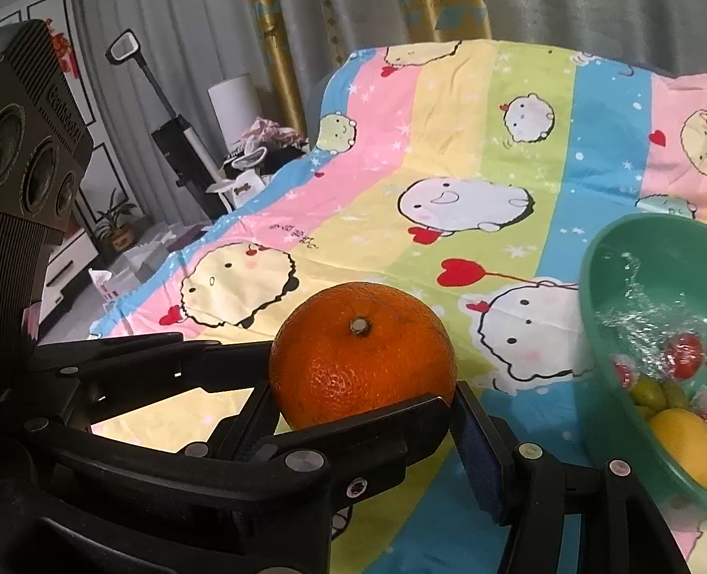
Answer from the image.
Q1. Estimate how far from the lens the spot at (120, 405) is.
A1. It's roughly 3.3 inches from the lens.

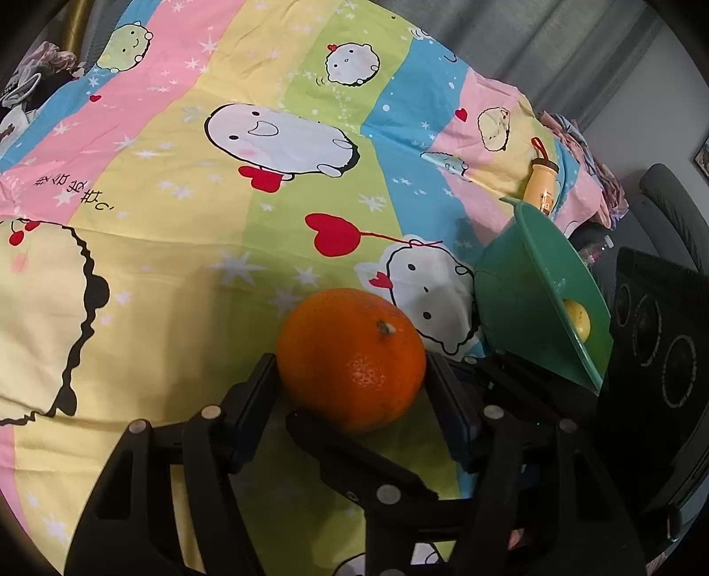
Q2. Estimate how far from the lens the spot at (464, 293) is.
A2. It's roughly 8.5 inches from the lens.

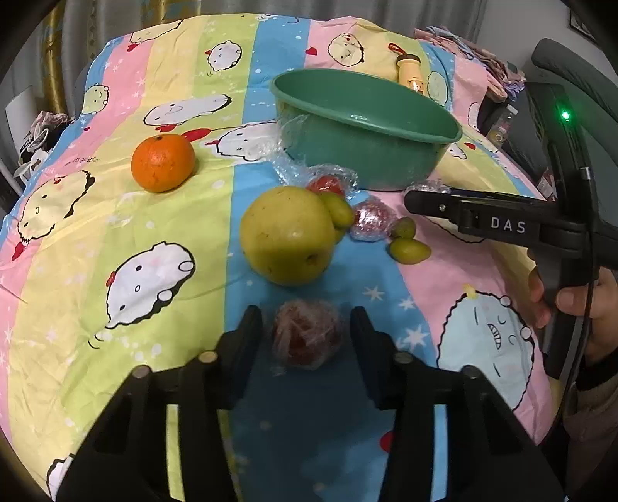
Q3. Estimate how far from the lens the spot at (417, 164) is.
A3. It's roughly 6.9 inches from the lens.

